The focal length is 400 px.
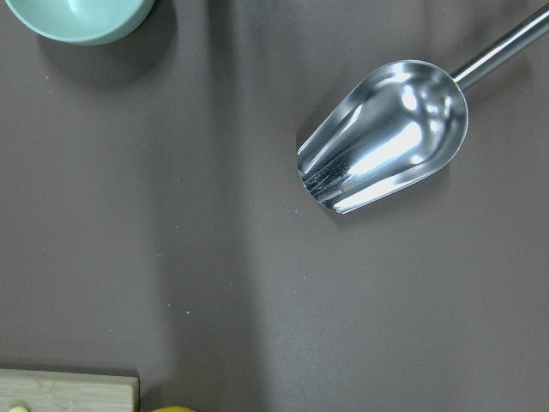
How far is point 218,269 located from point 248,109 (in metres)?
0.154

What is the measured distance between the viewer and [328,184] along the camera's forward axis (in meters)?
0.362

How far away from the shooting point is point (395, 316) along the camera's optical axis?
0.372m

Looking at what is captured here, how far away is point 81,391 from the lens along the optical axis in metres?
0.377

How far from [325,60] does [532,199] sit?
0.744 ft

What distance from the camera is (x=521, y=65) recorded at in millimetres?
354

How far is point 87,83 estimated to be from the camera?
1.237 feet

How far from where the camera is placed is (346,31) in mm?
361

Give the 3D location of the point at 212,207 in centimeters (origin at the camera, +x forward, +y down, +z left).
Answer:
(37.7, 0.2, 6.0)

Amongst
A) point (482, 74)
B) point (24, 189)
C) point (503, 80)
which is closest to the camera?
point (482, 74)

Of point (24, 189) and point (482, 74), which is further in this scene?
point (24, 189)

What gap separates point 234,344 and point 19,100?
1.030ft

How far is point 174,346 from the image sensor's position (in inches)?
15.20

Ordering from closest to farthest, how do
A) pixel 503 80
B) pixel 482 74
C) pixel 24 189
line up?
1. pixel 482 74
2. pixel 503 80
3. pixel 24 189

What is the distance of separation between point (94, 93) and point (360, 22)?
257 mm

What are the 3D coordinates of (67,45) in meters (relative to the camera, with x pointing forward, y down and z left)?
(0.376, -0.151, 0.198)

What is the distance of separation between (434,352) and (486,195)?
154mm

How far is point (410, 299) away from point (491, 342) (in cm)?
8.5

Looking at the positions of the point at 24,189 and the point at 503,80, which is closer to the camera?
the point at 503,80

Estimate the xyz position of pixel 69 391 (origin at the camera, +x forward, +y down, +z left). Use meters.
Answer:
(0.378, 0.179, 0.197)

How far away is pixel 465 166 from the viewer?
0.361 metres

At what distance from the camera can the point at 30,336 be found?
39.4 centimetres
